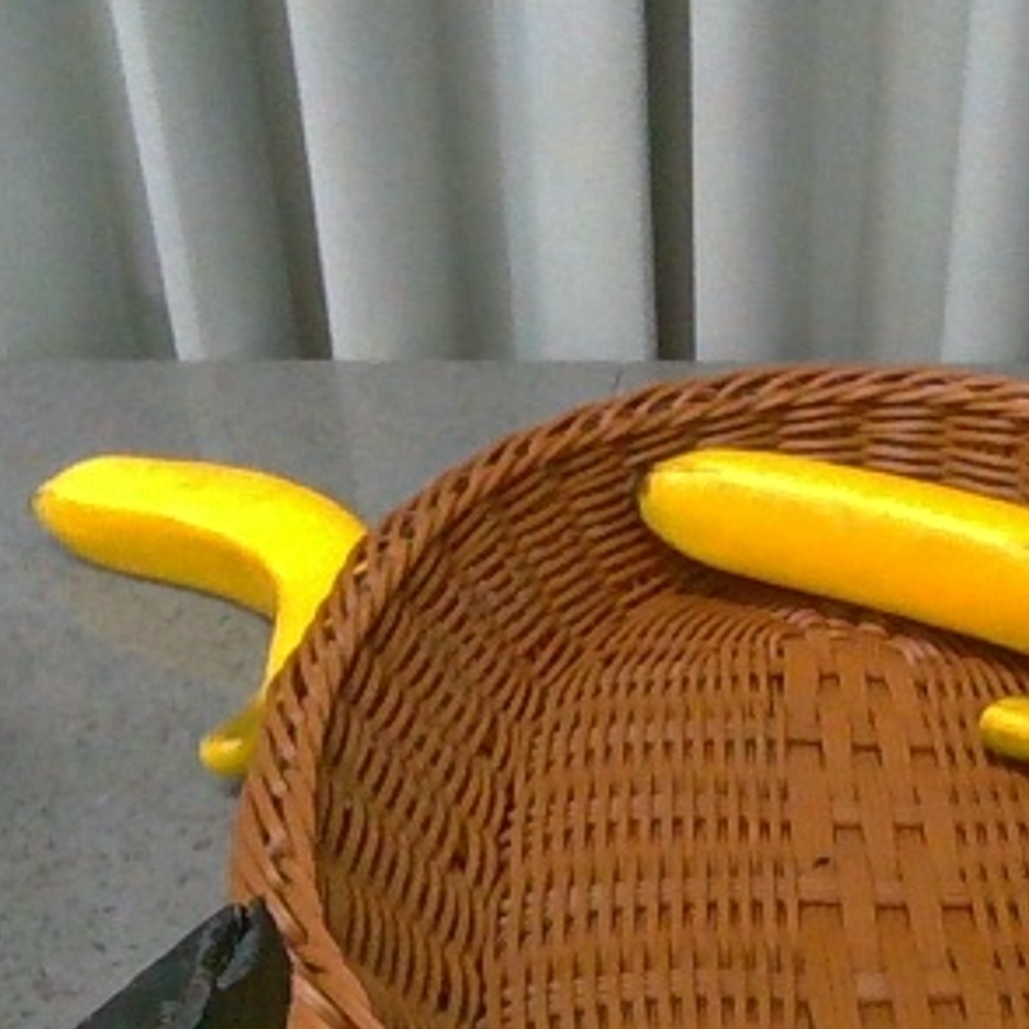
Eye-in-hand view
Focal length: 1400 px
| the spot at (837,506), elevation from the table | 0.05 m |
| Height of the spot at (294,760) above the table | 0.07 m |
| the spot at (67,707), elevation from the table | 0.00 m |
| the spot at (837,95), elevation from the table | 0.11 m |
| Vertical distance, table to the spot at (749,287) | 0.03 m |
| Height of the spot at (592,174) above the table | 0.08 m |
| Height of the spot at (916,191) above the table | 0.07 m |
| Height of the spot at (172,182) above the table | 0.08 m |
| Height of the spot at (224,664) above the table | 0.00 m |
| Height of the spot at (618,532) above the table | 0.04 m |
